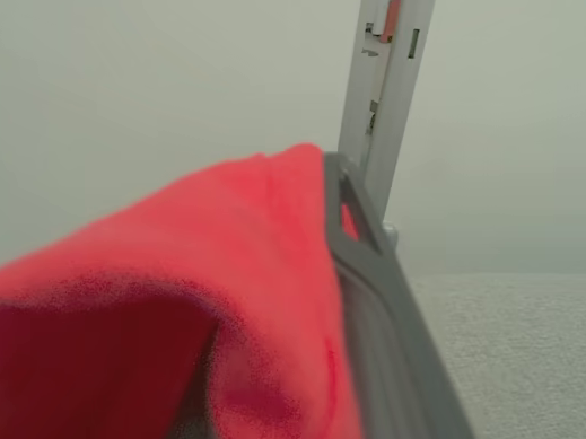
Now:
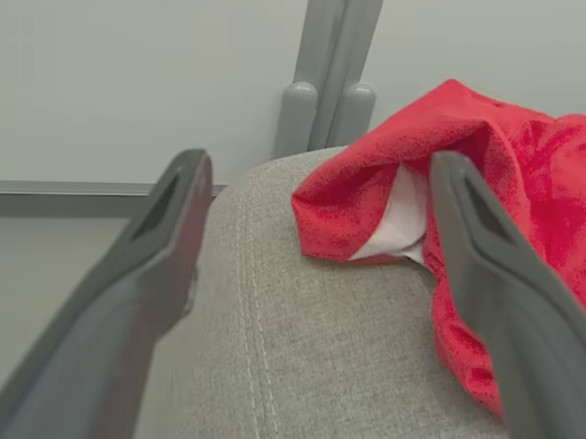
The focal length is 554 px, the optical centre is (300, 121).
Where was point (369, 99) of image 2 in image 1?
[394, 235]
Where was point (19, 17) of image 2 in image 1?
[103, 177]
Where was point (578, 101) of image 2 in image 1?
[584, 228]
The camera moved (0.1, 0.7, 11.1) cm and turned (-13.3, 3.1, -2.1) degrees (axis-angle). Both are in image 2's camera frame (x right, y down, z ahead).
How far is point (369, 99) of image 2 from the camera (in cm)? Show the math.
Match in image 1: (394, 235)
Lens distortion: small
Without the rotation = (394, 235) rotated by (13.3, -3.1, 2.1) degrees = (360, 107)
Disparity in x = 360 - 369 = -9 px, too small to triangulate
Depth by eye ≈ 64.3 cm
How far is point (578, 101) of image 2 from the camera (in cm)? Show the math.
Match in image 1: (584, 228)
Lens distortion: small
Without the rotation = (584, 228) rotated by (13.3, -3.1, 2.1) degrees = (541, 106)
Disparity in x = 541 - 578 = -37 px
Pixels from centre = 541 - 300 = 241 px
Depth = (focal length * move right - pixels from centre * move ahead) / disparity = (554 * 0.1 - 241 * 11.1) / (-37) = (55.4 - 2675.1) / (-37) = -2619.7 / (-37) = 70.8 cm
